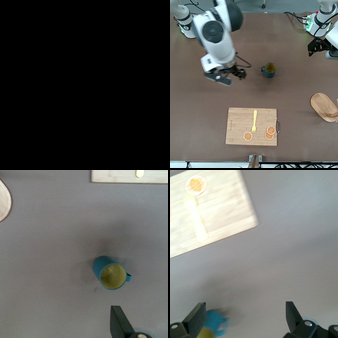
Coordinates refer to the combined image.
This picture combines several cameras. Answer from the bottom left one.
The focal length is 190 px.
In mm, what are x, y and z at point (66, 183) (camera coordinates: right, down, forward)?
(-54, -213, 559)

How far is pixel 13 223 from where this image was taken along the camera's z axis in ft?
1.824

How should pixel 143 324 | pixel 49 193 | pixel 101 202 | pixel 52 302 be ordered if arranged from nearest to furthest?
pixel 49 193
pixel 101 202
pixel 52 302
pixel 143 324

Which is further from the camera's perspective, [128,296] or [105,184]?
[128,296]

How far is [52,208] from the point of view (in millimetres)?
569

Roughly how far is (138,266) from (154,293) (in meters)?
0.123

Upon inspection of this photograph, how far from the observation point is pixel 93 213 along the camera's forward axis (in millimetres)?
599

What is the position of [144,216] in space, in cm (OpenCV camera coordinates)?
(19.6, -12.5, 63.5)

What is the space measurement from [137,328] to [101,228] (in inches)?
15.87

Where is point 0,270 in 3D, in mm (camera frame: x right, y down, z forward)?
(-266, 52, 582)

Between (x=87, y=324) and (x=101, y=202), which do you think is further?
(x=87, y=324)

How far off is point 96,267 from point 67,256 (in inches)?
4.05

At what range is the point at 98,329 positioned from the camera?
0.704 metres

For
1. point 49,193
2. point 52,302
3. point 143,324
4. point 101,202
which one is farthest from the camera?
point 143,324

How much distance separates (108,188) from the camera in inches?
23.18

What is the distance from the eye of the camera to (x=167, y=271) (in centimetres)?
70.2

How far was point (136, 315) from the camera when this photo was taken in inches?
28.35

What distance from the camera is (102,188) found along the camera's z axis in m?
0.586

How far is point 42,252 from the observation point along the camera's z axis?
595 millimetres

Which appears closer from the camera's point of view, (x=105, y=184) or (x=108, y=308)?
(x=105, y=184)

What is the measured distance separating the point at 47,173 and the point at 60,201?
8.9cm

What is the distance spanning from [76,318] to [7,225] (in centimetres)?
39.5

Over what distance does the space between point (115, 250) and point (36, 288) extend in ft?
0.948
